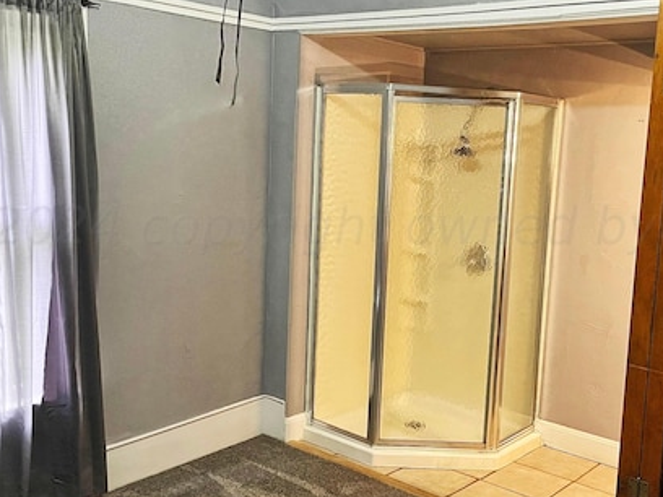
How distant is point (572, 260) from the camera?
3.74 meters

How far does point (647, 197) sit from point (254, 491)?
2018 millimetres

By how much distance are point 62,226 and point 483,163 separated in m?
1.84

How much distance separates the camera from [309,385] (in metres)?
3.80

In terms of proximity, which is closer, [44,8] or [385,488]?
[44,8]

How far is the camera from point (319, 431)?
148 inches

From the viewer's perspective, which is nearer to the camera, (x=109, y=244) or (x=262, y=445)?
(x=109, y=244)

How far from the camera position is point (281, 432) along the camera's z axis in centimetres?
377

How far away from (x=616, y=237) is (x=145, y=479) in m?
2.33

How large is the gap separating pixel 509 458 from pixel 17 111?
258 cm

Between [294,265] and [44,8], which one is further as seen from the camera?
[294,265]

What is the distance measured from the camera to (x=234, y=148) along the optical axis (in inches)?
137

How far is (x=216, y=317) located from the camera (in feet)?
11.6

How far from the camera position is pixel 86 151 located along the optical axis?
2.82m

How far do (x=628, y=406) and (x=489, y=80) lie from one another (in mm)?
2261

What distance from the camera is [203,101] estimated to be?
10.9 ft

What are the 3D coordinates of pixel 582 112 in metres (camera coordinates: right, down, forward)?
(1.17, -0.63, 3.63)

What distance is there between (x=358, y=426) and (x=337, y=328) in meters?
0.47

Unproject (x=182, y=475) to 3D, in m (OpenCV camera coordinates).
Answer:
(-0.62, 0.95, 3.38)

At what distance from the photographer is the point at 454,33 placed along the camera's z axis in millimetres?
3176

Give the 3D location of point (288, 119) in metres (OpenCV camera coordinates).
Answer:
(-0.19, -0.58, 3.57)
